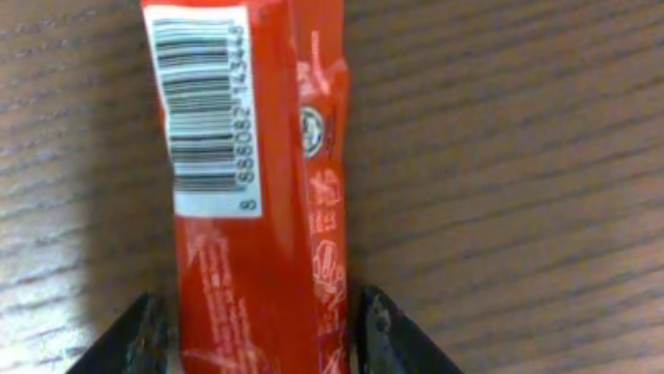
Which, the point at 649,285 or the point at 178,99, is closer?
the point at 178,99

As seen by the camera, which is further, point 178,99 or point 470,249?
point 470,249

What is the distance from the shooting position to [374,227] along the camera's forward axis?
0.100m

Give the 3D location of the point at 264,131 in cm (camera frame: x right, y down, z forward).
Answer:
(-1.0, -0.8, 8.1)

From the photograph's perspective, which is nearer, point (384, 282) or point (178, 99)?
point (178, 99)

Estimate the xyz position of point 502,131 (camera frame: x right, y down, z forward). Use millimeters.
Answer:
(29, -10, 100)

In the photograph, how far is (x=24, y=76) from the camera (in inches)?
3.38

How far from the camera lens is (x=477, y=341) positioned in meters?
0.107

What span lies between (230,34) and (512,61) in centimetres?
5.0

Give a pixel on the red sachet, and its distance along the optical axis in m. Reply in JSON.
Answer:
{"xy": [280, 244], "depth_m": 0.083}

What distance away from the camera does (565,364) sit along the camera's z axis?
4.34 inches

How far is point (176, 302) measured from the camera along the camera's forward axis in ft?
0.319

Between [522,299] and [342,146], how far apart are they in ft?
0.146

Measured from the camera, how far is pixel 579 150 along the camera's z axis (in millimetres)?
103

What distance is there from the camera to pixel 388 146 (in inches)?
3.84

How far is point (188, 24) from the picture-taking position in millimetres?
79

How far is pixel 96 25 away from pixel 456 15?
0.062 meters
